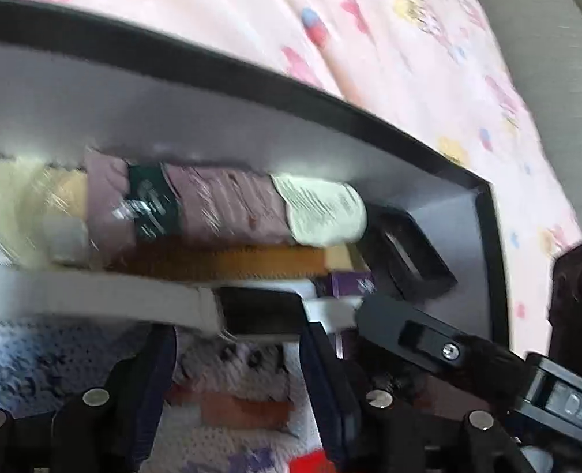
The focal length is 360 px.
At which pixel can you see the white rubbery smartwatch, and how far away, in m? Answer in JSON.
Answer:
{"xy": [145, 303], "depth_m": 0.110}

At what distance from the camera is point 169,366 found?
0.100 metres

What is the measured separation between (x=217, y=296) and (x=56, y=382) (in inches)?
2.73

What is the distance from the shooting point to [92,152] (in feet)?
0.374

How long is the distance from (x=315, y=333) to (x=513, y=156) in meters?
0.415

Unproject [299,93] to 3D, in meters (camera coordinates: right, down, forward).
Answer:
(0.004, -0.044, 0.103)

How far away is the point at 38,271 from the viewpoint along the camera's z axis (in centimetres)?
9.4

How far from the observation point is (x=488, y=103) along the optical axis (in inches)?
15.28

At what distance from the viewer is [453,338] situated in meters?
0.119

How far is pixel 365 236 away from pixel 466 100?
0.268m

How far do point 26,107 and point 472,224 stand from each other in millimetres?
257

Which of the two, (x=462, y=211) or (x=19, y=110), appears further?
(x=462, y=211)

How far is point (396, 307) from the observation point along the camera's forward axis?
0.440 feet

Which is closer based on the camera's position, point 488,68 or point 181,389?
point 181,389

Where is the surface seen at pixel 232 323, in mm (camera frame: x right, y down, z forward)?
(-22, 34, 133)

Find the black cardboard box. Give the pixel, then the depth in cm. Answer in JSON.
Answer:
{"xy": [180, 55], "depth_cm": 7.9}

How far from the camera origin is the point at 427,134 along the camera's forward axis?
310 mm

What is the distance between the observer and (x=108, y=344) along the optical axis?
0.355 ft

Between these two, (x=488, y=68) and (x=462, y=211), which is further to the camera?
(x=488, y=68)
